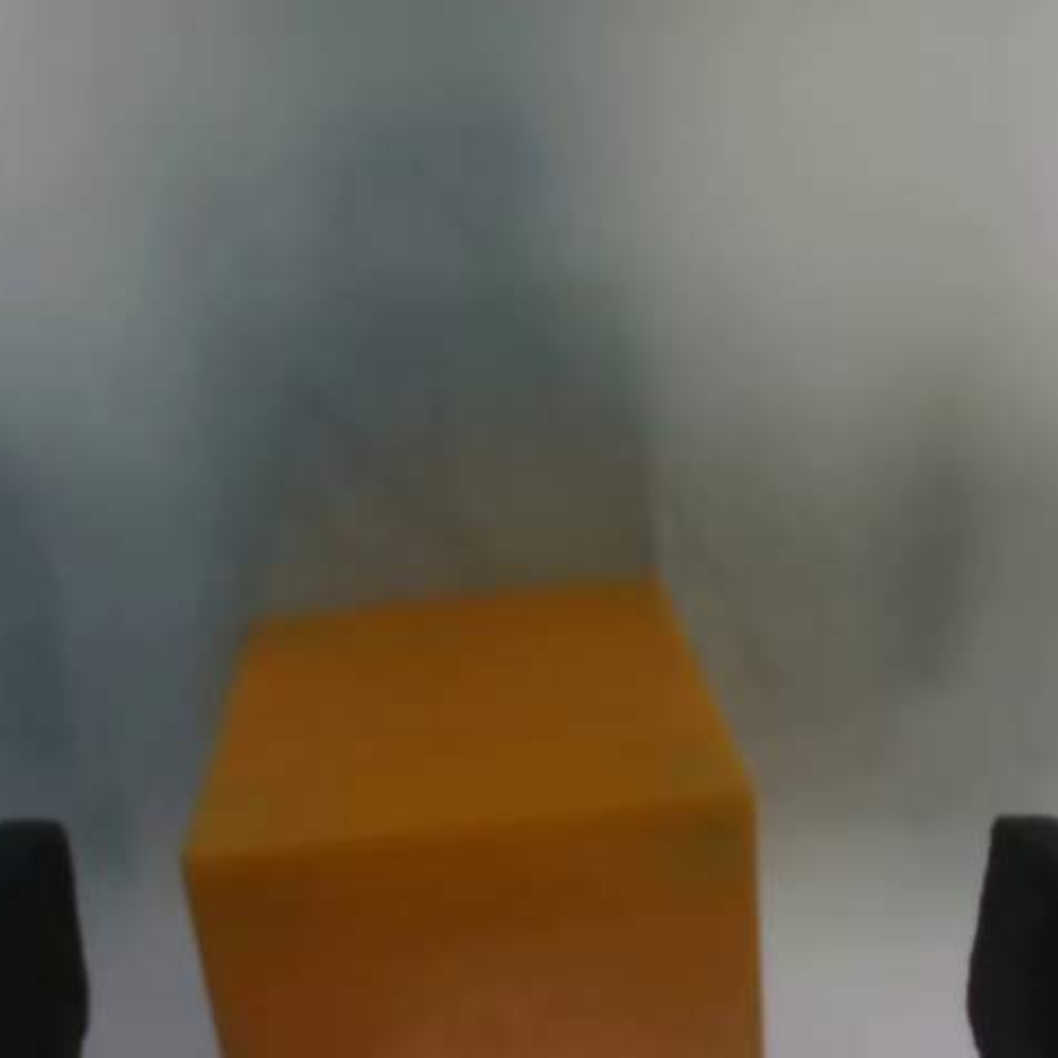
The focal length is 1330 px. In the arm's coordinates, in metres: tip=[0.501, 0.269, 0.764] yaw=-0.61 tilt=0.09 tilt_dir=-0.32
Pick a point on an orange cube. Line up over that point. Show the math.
Orange cube: pixel (477, 772)
Going straight down, the gripper lands at: (545, 863)
Gap right in the picture ≈ -0.007 m
Gap up in the picture ≈ 0.016 m
Picture right, in the arm's axes = (cos(yaw), sin(yaw)) = (cos(-0.61), sin(-0.61)) = (0.820, -0.573)
Picture up, in the arm's axes = (-sin(yaw), cos(yaw)) = (0.573, 0.820)
Move = gap right * picture right + gap up * picture up = -0.007 * (0.820, -0.573) + 0.016 * (0.573, 0.820) = (0.003, 0.017) m
New position = tip + move = (0.501, 0.269) + (0.003, 0.017) = (0.504, 0.286) m
Distance to move = sqrt(0.003^2 + 0.017^2) = 0.017 m
Lined up before the move (within 0.02 m)? 0.017 < 0.02, so yes
